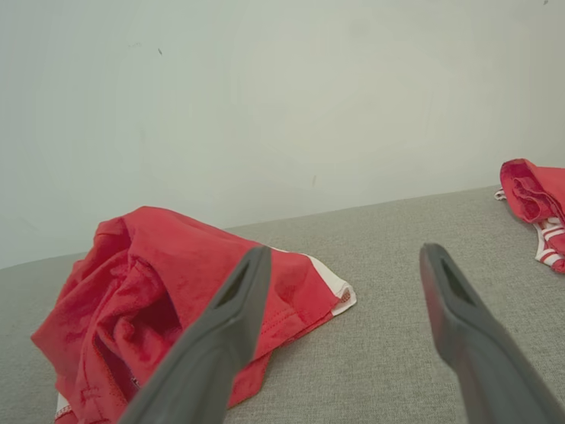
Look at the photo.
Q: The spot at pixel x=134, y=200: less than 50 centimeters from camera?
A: No
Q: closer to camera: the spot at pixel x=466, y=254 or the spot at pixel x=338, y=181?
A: spot at pixel x=466, y=254
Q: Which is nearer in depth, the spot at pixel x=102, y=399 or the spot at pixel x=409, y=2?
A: spot at pixel x=102, y=399
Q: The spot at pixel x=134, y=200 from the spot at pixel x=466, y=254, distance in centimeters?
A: 61.6
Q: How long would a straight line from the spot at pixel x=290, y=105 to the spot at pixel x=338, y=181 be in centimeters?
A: 14.2
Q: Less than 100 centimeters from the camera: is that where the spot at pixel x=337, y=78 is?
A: Yes
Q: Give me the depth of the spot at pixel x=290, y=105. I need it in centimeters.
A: 61.5
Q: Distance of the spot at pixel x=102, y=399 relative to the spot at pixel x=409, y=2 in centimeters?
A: 57.0
